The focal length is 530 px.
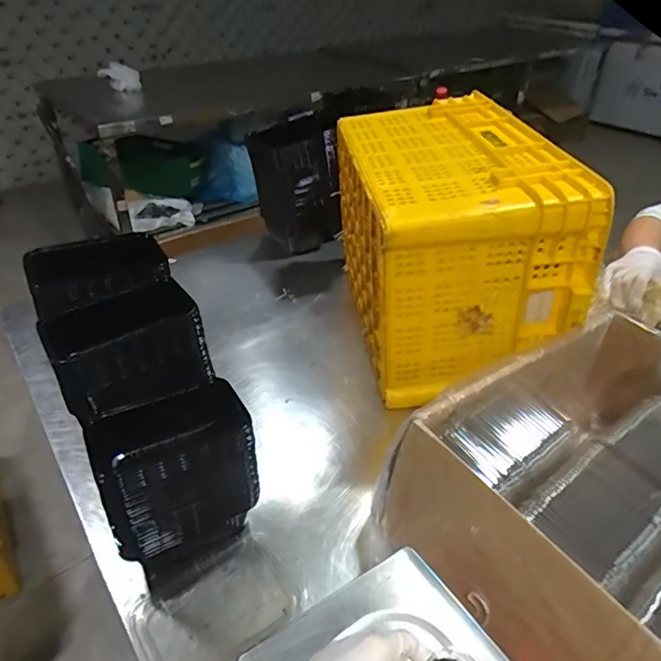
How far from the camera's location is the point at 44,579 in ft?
4.71

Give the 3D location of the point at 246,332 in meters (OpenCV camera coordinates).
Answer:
(-0.176, 0.004, 1.097)

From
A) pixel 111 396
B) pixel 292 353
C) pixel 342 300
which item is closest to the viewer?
pixel 111 396

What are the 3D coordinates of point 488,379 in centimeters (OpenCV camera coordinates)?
(21.0, 6.5, 69.9)

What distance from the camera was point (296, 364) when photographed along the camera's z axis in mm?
1024

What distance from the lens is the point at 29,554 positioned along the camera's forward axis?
60.48 inches

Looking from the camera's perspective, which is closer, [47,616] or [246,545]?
[246,545]

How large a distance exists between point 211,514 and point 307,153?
92.4cm

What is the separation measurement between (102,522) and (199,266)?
0.69 m

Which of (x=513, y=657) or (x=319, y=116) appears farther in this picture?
(x=319, y=116)

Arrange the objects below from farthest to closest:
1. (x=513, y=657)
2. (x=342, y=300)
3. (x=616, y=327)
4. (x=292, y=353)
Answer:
(x=342, y=300) > (x=292, y=353) > (x=616, y=327) > (x=513, y=657)

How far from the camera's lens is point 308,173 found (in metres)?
1.31

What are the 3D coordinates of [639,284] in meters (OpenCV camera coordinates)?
(0.517, -0.077, 0.883)

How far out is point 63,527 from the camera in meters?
1.53

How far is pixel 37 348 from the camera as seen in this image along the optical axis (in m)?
1.01

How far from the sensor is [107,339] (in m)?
0.64

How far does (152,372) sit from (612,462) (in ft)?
1.88

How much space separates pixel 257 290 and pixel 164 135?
5.943ft

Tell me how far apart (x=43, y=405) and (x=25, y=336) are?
216 millimetres

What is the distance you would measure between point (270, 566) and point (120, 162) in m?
2.42

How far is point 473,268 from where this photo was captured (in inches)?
30.77

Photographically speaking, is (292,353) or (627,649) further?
(292,353)

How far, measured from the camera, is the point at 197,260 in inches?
51.32
